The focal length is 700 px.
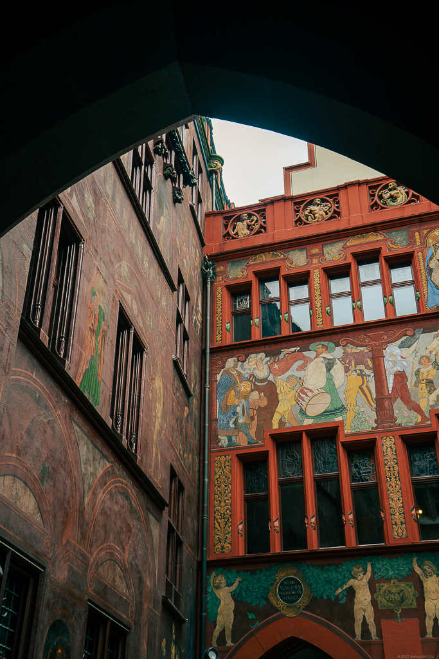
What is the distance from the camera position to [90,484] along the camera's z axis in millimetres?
6988

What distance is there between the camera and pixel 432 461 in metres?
11.5

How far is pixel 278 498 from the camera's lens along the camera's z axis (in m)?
11.8

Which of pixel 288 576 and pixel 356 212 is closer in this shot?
pixel 288 576

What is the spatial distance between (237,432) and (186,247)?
3.58 m

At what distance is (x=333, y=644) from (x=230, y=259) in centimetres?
774

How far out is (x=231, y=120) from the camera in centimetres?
289

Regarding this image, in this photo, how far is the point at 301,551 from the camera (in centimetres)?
1107

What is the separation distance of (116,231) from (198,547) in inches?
222

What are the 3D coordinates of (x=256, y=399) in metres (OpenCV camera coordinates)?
(0.68, 1.27, 12.84)

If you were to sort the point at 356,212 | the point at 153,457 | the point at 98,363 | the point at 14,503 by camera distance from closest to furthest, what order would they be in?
the point at 14,503 → the point at 98,363 → the point at 153,457 → the point at 356,212

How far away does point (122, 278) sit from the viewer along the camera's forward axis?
29.0 ft

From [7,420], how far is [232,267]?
970 centimetres

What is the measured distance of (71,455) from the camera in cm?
655

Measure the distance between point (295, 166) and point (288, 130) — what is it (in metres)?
14.0

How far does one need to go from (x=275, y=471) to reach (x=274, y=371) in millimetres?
1955

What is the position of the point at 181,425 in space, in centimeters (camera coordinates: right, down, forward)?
(-62, 156, 1145)

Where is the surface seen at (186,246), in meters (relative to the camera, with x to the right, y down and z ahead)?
(-0.62, -1.57, 13.31)

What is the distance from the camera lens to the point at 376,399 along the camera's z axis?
12.1 metres

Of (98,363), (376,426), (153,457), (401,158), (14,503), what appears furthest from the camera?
(376,426)

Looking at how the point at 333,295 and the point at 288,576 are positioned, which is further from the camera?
the point at 333,295

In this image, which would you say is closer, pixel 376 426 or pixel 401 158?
pixel 401 158

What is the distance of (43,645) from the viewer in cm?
559
